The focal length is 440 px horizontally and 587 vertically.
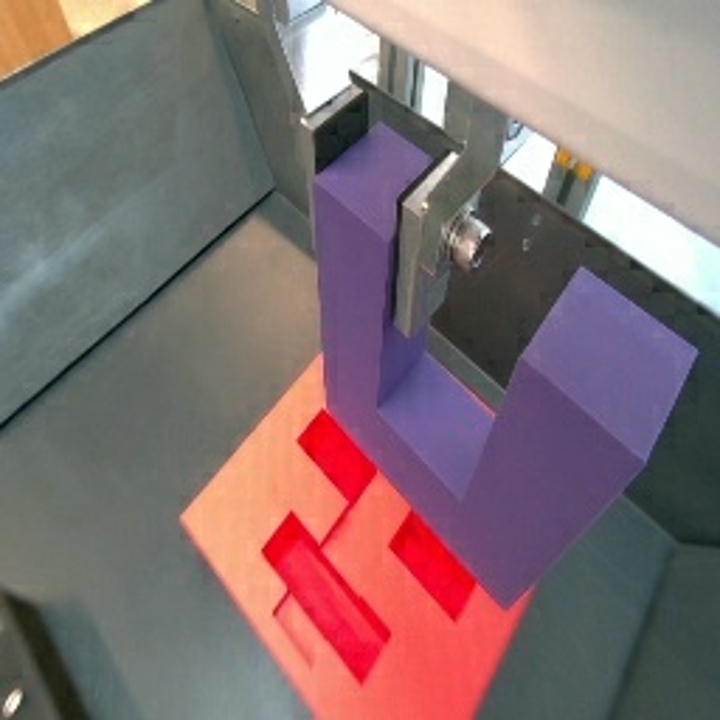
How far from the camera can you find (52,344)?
0.459 m

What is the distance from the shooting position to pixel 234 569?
330 mm

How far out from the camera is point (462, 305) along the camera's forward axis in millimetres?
460

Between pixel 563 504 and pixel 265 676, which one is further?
pixel 265 676

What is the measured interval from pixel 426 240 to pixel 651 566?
1.291 feet

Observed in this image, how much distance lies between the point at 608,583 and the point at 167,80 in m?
0.614

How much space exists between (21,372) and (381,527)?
38.6cm

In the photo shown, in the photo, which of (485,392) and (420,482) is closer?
(420,482)

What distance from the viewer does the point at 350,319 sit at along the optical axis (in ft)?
0.523

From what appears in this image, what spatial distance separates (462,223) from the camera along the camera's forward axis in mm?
116

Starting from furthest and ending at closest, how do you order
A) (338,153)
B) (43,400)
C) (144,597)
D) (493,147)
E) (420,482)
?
(43,400) → (144,597) → (420,482) → (338,153) → (493,147)

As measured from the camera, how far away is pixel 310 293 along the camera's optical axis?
51.6cm

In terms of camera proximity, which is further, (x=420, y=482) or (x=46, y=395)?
(x=46, y=395)

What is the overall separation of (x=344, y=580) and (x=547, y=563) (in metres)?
0.220

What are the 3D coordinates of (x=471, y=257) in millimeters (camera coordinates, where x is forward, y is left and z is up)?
(116, -31, 20)

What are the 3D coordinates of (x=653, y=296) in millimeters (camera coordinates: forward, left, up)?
(323, -225, 35)

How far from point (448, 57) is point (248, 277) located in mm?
475

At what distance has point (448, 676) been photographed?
0.980 ft

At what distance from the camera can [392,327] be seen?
153 mm

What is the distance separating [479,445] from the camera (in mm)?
172

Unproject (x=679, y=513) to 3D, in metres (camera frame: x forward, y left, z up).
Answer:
(0.377, -0.284, -0.100)

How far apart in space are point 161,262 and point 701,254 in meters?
0.587

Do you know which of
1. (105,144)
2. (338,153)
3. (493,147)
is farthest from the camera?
(105,144)
